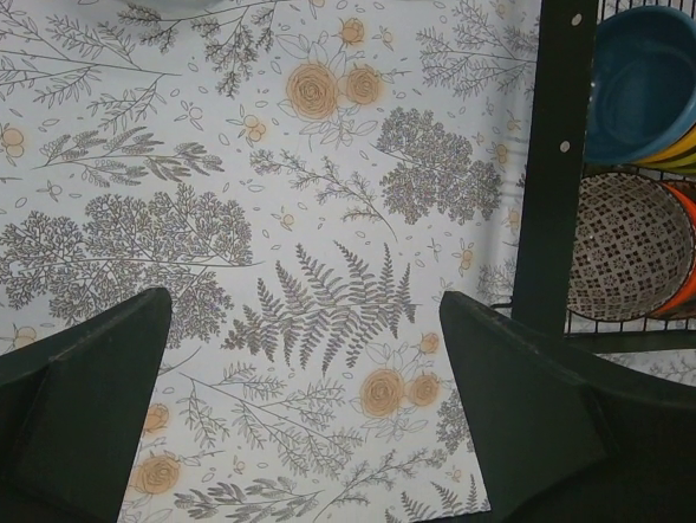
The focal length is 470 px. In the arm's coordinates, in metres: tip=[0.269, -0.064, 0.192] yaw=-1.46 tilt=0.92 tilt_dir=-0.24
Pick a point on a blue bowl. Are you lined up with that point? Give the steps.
Blue bowl: at (643, 78)
Going straight down, the gripper lands at: (201, 261)
Error right in the image ≈ 0.333 m
Error up in the image ≈ 0.141 m
Image right, in the arm's axes = (cos(yaw), sin(yaw)) = (cos(-1.46), sin(-1.46)) = (0.111, -0.994)
Image up, in the arm's axes = (-sin(yaw), cos(yaw)) = (0.994, 0.111)
Move = error right × image right + error up × image up = 0.333 × (0.111, -0.994) + 0.141 × (0.994, 0.111) = (0.177, -0.315) m
New position = tip + move = (0.269, -0.064) + (0.177, -0.315) = (0.446, -0.379) m
Length of the move = √(0.177² + (-0.315)²) = 0.361 m
Lined up (within 0.02 m)? 0.361 ≥ 0.02, so no
